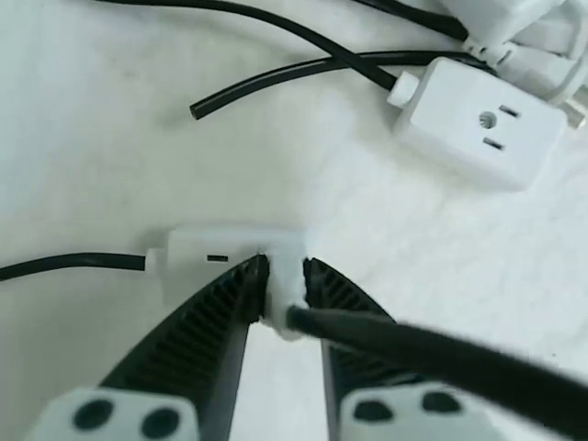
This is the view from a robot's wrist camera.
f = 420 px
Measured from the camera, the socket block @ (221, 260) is 13.9 cm away.
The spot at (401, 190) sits 13.9 cm from the camera.
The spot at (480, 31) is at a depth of 12.9 cm.
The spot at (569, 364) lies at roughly 14.5 cm from the camera.
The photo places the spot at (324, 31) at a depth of 13.5 cm.
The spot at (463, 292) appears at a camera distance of 14.3 cm.
